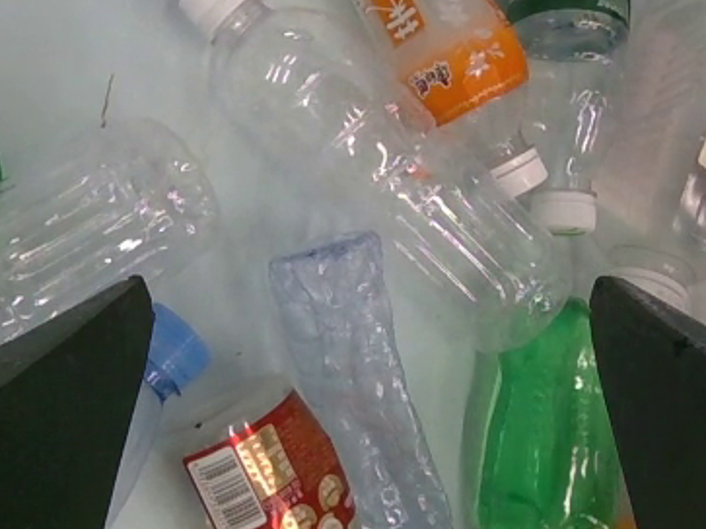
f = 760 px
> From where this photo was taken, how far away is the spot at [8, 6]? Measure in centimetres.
31.1 cm
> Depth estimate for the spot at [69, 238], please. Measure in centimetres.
27.7 cm
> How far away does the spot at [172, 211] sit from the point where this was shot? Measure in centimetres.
28.5 cm
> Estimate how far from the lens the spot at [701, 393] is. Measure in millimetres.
95 mm
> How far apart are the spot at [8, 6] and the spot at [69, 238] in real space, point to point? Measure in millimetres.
111 mm
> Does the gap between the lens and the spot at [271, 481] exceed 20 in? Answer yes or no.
no
